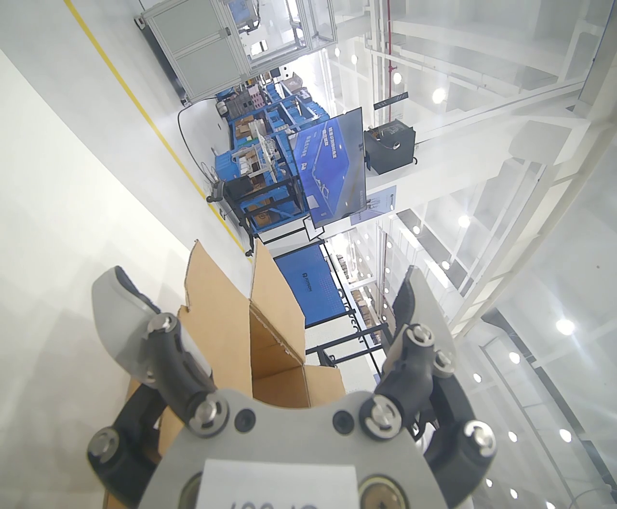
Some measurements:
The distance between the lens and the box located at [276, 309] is 39 cm.
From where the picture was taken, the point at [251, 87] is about 431 cm away.
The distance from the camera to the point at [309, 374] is 52 cm.
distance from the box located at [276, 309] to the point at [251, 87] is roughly 523 cm
